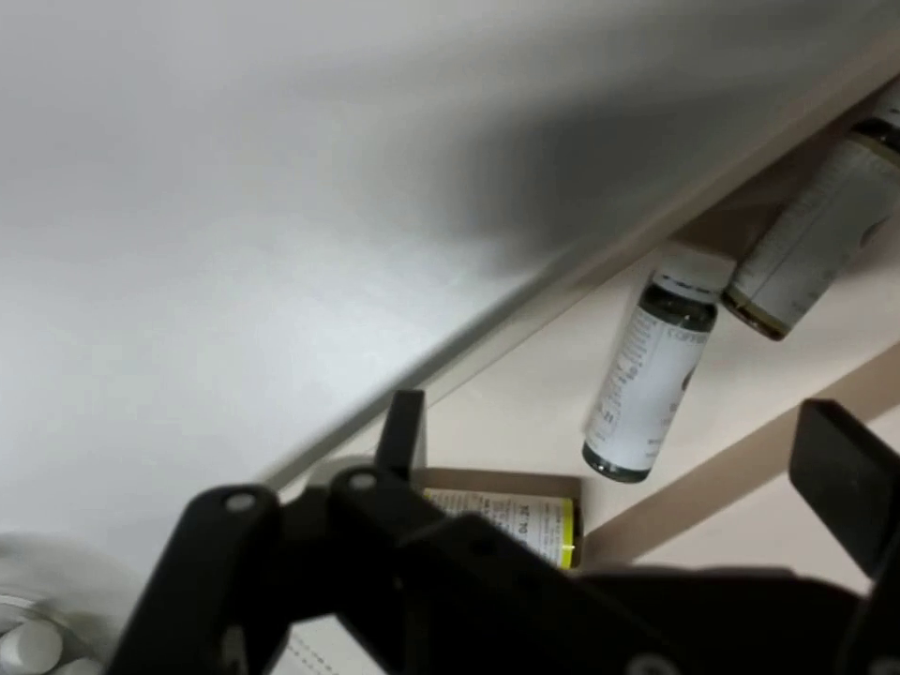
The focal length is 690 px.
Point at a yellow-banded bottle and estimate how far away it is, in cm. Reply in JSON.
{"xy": [529, 525], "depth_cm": 24.0}
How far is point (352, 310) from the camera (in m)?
0.244
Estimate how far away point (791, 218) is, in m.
0.199
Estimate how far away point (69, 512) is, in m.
0.283
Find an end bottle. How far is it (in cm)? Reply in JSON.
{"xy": [829, 225], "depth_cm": 19.4}
